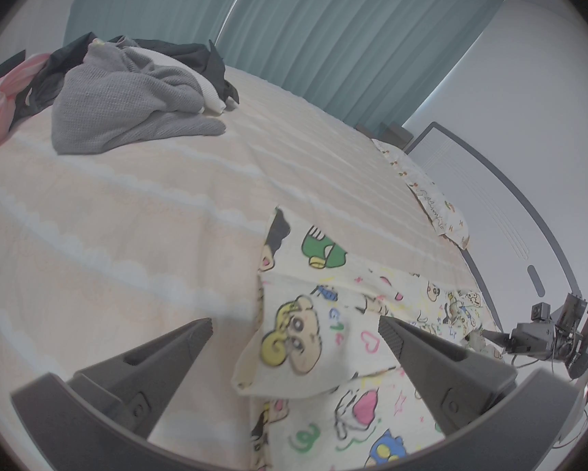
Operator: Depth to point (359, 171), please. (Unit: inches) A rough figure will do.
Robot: Roughly 18 inches from the viewpoint.
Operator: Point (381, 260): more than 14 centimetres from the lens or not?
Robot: yes
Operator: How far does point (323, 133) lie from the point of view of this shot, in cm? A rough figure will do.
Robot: About 52 centimetres.
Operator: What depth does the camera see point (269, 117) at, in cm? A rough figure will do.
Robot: It's about 37 centimetres away.
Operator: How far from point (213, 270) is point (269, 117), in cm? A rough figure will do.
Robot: The distance is about 40 centimetres.
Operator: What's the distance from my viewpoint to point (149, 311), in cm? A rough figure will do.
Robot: Point (149, 311) sits about 8 centimetres away.
